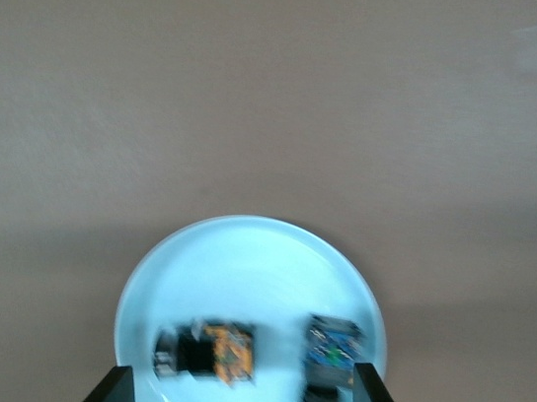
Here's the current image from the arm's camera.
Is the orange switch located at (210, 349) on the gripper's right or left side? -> left
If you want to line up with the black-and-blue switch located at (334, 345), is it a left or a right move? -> right
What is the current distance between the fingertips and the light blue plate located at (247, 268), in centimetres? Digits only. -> 11.2
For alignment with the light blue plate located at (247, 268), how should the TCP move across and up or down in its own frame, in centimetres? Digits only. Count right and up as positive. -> [-0.6, 2.5]
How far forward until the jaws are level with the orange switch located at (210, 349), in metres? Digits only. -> 0.082
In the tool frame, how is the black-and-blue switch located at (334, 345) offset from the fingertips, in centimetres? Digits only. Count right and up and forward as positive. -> [5.2, -2.1, 8.4]
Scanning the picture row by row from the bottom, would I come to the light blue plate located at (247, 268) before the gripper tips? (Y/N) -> N
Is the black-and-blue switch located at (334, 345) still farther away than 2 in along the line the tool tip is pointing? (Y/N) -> Y
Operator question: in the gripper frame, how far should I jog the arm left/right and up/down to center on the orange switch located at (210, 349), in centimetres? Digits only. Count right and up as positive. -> [-2.8, -2.4]
